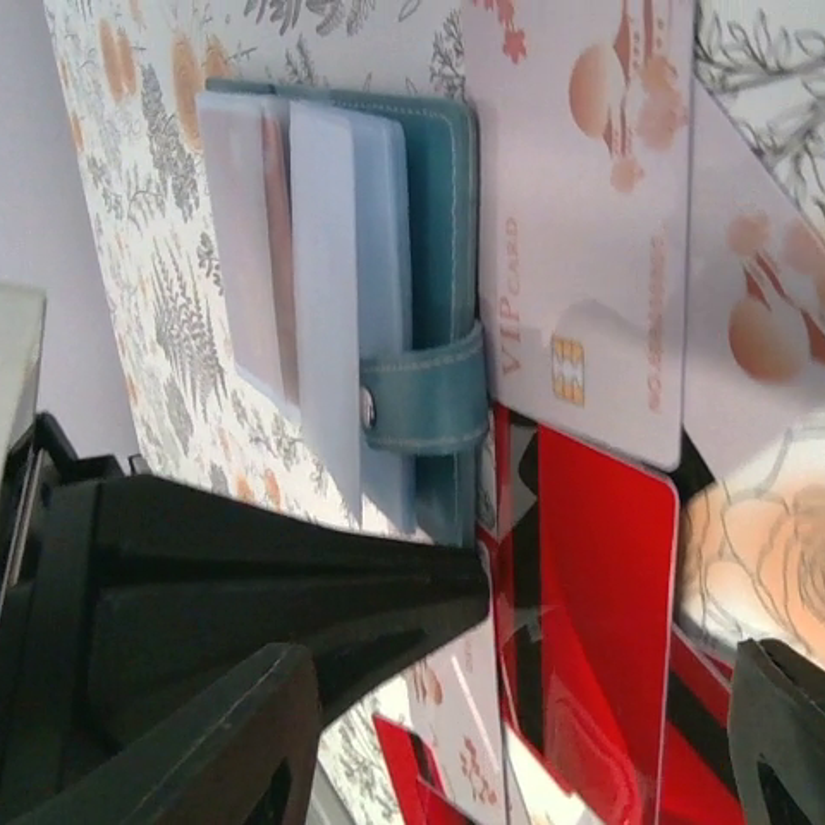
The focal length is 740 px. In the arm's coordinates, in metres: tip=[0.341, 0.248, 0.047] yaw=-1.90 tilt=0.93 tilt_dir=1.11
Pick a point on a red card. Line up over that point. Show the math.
Red card: pixel (607, 506)
Where the gripper would land: (726, 585)
Error right in the picture ≈ -0.026 m
Error up in the picture ≈ 0.004 m
Picture right, in the arm's axes = (cos(yaw), sin(yaw)) = (cos(-1.90), sin(-1.90)) = (-0.323, -0.946)
Picture up, in the arm's axes = (-sin(yaw), cos(yaw)) = (0.946, -0.323)
Move = error right · picture right + error up · picture up = -0.026 · (-0.323, -0.946) + 0.004 · (0.946, -0.323) = (0.012, 0.023) m
New position = tip + move = (0.341, 0.248) + (0.012, 0.023) = (0.353, 0.271) m
Distance to move = √(0.012² + 0.023²) = 0.026 m
Lined up before moving (within 0.02 m)? 0.026 ≥ 0.02, so no
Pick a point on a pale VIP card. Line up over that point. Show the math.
Pale VIP card: pixel (576, 64)
Where the gripper would land: (726, 585)
Error right in the picture ≈ -0.033 m
Error up in the picture ≈ 0.078 m
Picture right, in the arm's axes = (cos(yaw), sin(yaw)) = (cos(-1.90), sin(-1.90)) = (-0.323, -0.946)
Picture up, in the arm's axes = (-sin(yaw), cos(yaw)) = (0.946, -0.323)
Move = error right · picture right + error up · picture up = -0.033 · (-0.323, -0.946) + 0.078 · (0.946, -0.323) = (0.084, 0.006) m
New position = tip + move = (0.341, 0.248) + (0.084, 0.006) = (0.425, 0.254) m
Distance to move = √(0.084² + 0.006²) = 0.084 m
Lined up before moving (within 0.02 m)? 0.084 ≥ 0.02, so no
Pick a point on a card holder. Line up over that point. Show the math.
Card holder: pixel (425, 385)
Where the gripper would land: (726, 585)
Error right in the picture ≈ -0.064 m
Error up in the picture ≈ 0.020 m
Picture right, in the arm's axes = (cos(yaw), sin(yaw)) = (cos(-1.90), sin(-1.90)) = (-0.323, -0.946)
Picture up, in the arm's axes = (-sin(yaw), cos(yaw)) = (0.946, -0.323)
Move = error right · picture right + error up · picture up = -0.064 · (-0.323, -0.946) + 0.020 · (0.946, -0.323) = (0.040, 0.054) m
New position = tip + move = (0.341, 0.248) + (0.040, 0.054) = (0.381, 0.302) m
Distance to move = √(0.040² + 0.054²) = 0.067 m
Lined up before moving (within 0.02 m)? 0.067 ≥ 0.02, so no
